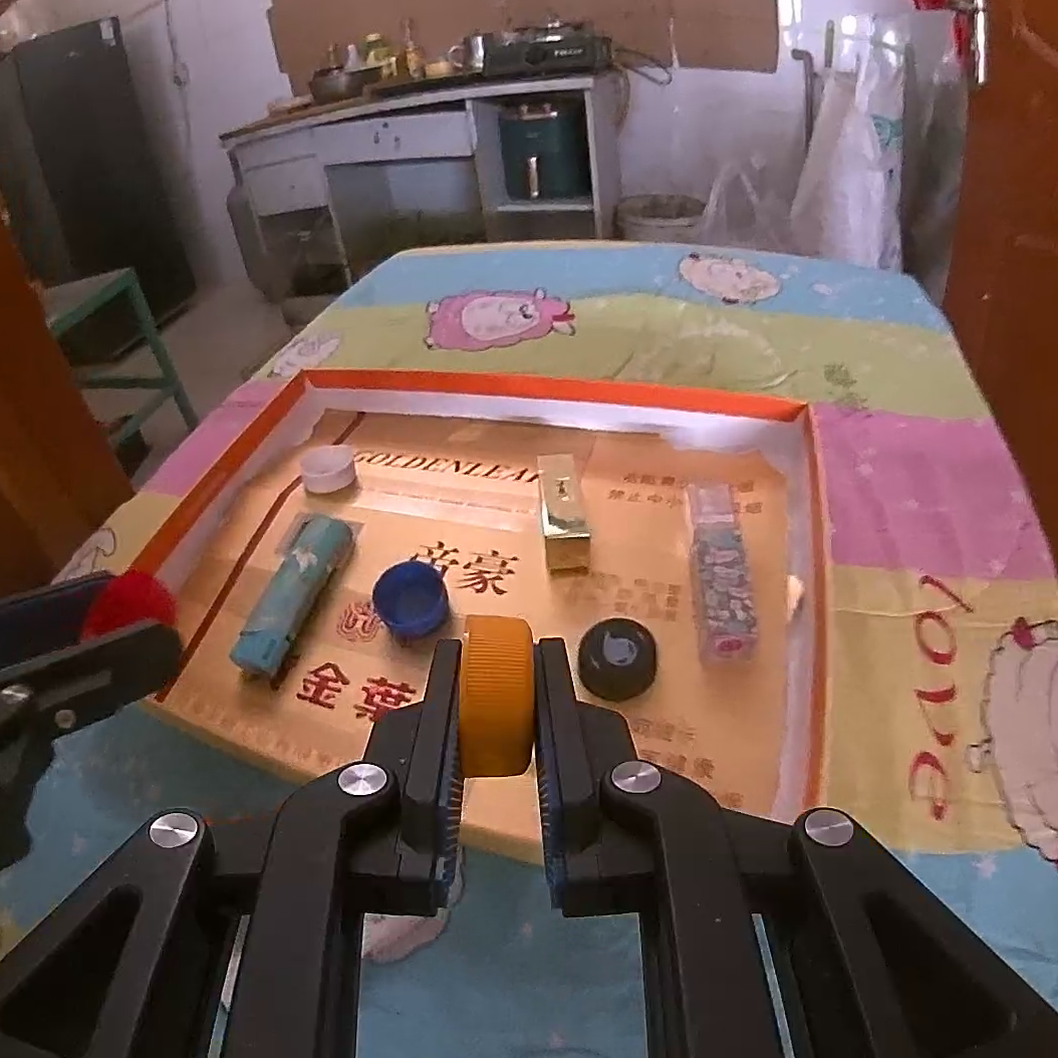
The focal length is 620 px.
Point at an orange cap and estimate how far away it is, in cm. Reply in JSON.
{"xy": [499, 695], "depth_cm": 9.8}
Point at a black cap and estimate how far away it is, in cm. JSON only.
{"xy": [617, 659], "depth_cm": 21.2}
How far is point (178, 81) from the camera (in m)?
1.968
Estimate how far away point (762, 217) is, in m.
1.132
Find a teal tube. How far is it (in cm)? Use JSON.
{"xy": [293, 591], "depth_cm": 25.7}
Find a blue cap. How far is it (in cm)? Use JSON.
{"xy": [412, 596], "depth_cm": 24.7}
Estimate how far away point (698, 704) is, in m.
0.208
